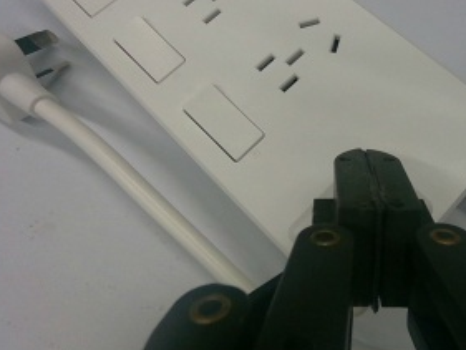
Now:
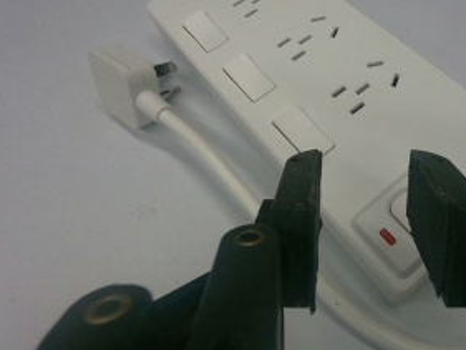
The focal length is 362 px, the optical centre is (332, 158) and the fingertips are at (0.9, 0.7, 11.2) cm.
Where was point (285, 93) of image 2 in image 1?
[197, 68]
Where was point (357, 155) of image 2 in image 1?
[290, 145]
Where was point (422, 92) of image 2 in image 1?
[368, 57]
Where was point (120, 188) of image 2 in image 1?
[4, 201]
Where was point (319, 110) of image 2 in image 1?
[241, 89]
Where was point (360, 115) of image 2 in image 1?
[294, 92]
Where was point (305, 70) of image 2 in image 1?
[222, 36]
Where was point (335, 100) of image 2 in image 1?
[262, 74]
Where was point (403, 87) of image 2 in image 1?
[346, 52]
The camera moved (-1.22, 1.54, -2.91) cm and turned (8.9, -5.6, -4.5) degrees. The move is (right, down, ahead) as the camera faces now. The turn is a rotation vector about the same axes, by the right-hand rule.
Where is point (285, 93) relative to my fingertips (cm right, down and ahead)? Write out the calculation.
In image 1: (197, 68)
Lens distortion: small
Corrected for the turn = (197, 68) rotated by (-8.9, 5.6, 4.5) degrees = (244, 119)
Disparity in x = 244 - 285 = -41 px
Pixels from centre = 244 - 332 = -88 px
Depth = (focal length · move right - pixels from centre · move ahead) / disparity = (362 · (-1.22) - (-88) · (-2.91)) / (-41) = (-441.64 - 256.08) / (-41) = -697.72 / (-41) = 17.0 cm
Right of the camera = (x - centre x) · depth / focal length = (285 - 332) · 17.0 / 362 = -2.2 cm
Down from the camera = (y - centre y) · depth / focal length = (93 - 158) · 17.0 / 362 = -3.1 cm
Offset = (right, down, depth) - fingertips = (-2.2, -3.1, 17.0) - (0.9, 0.7, 11.2) = (-3.1, -3.8, 5.8) cm
Between the fingers? no
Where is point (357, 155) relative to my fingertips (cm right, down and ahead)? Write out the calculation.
In image 1: (290, 145)
Lens distortion: small
Corrected for the turn = (290, 145) rotated by (-8.9, 5.6, 4.5) degrees = (324, 199)
Disparity in y = 199 - 155 = 44 px
Pixels from centre = 199 - 158 = 41 px
Depth = (focal length · move down - pixels from centre · move ahead) / disparity = (362 · 1.54 - 41 · (-2.91)) / 44 = (557.48 - (-119.31)) / 44 = 676.79 / 44 = 15.4 cm
Right of the camera = (x - centre x) · depth / focal length = (357 - 332) · 15.4 / 362 = 1.1 cm
Down from the camera = (y - centre y) · depth / focal length = (155 - 158) · 15.4 / 362 = -0.1 cm
Offset = (right, down, depth) - fingertips = (1.1, -0.1, 15.4) - (0.9, 0.7, 11.2) = (0.2, -0.8, 4.2) cm
Between the fingers? no
